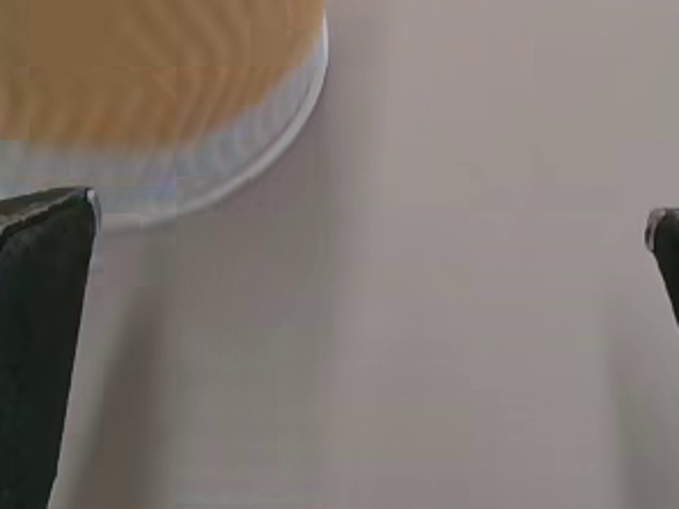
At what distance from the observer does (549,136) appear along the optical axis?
158 mm

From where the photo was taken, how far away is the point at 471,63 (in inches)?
6.35

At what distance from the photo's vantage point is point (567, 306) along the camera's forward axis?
14.4 cm

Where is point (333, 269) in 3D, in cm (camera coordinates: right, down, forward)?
(-0.1, 0.2, 14.1)

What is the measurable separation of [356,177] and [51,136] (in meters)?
0.049

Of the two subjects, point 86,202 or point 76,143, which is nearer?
point 86,202

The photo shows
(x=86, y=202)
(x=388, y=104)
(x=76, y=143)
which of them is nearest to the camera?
(x=86, y=202)

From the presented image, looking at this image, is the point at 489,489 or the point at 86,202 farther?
the point at 489,489

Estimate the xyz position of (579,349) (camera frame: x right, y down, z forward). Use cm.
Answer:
(3.6, 1.4, 14.1)

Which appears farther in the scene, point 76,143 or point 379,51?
point 379,51

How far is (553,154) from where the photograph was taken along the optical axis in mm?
156

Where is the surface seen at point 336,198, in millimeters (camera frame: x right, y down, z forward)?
(-1, -9, 146)

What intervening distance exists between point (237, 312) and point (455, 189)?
0.042 m

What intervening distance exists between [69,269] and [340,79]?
7.7cm

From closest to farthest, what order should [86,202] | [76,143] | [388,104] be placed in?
[86,202] < [76,143] < [388,104]

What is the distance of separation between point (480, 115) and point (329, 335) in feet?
0.161

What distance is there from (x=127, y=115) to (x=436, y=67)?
0.061 metres

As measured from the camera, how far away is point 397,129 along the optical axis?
153mm

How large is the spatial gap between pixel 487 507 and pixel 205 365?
4.4 centimetres

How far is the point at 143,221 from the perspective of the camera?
0.138 m

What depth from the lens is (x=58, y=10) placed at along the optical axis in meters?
0.103

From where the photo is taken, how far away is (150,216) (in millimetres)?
139

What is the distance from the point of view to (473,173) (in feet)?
0.500
